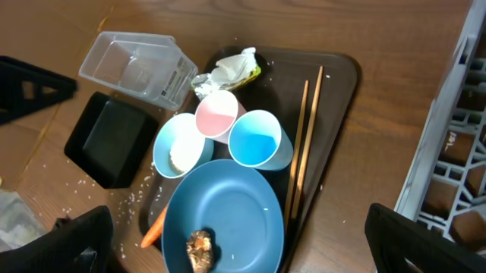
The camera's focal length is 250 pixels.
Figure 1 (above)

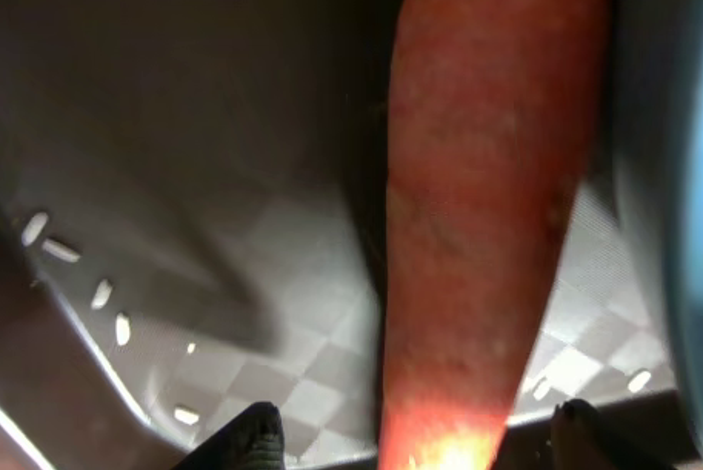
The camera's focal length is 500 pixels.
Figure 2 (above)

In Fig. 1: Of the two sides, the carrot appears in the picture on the left.
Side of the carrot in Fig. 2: right.
